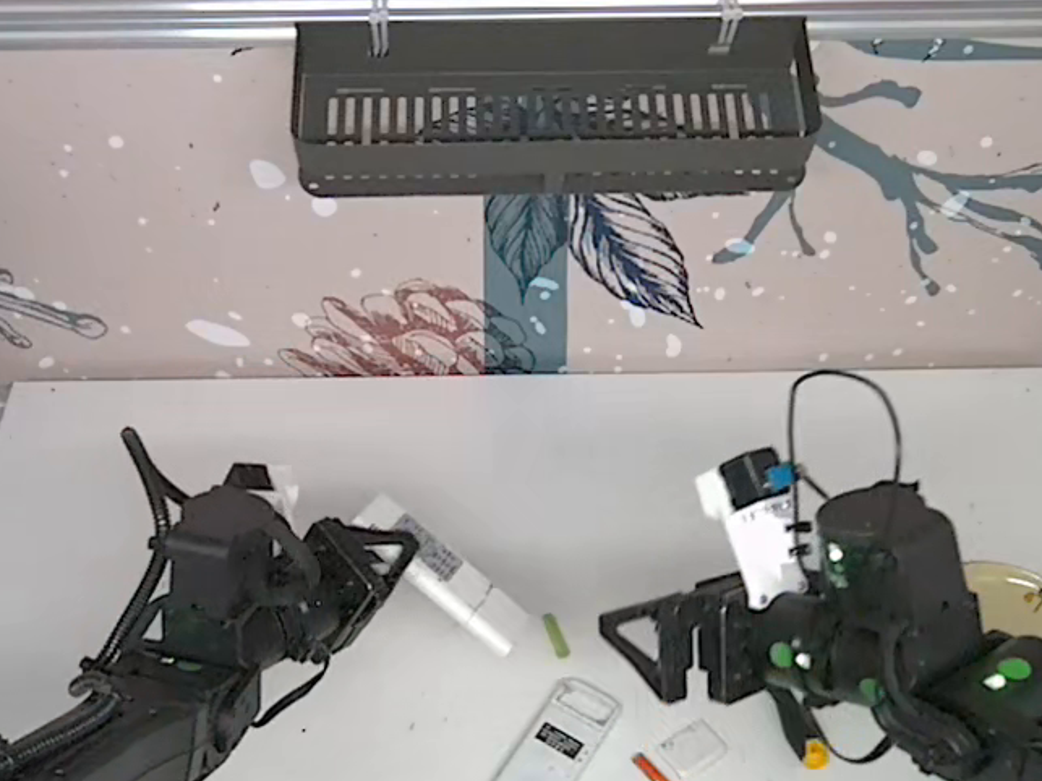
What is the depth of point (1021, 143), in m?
1.061
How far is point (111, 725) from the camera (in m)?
0.602
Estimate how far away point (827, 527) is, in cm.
62.7
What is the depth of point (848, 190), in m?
1.103
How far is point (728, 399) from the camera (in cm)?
123.9
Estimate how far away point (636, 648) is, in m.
0.738
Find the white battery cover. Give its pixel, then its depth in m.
(694, 746), 0.981 m
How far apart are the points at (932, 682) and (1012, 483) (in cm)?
61.4
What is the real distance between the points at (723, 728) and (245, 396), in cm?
60.1
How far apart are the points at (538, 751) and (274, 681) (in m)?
0.265
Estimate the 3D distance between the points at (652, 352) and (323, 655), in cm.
55.6
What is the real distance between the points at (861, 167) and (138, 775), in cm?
84.1
